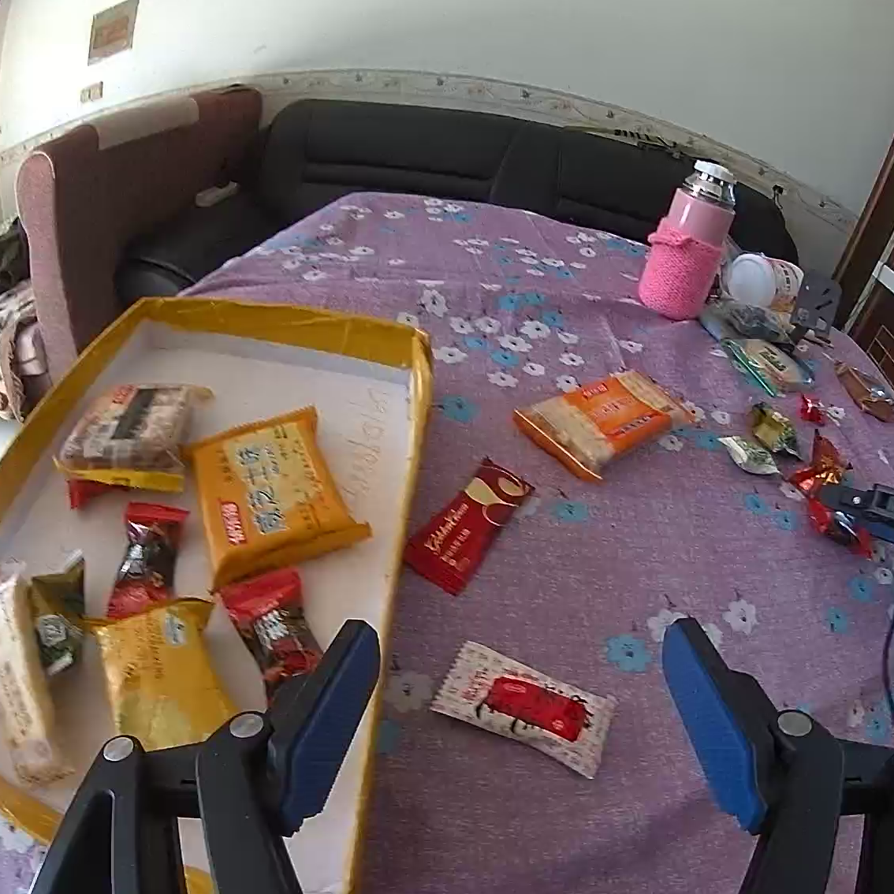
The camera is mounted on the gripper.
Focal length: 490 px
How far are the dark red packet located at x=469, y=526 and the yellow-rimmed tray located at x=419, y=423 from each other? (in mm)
58 millimetres
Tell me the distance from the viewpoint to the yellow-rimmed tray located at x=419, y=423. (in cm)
23.9 centimetres
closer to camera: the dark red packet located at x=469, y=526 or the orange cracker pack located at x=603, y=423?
The dark red packet
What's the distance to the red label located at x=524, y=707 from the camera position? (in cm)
18.5 centimetres
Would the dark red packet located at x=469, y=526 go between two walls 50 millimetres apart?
Yes
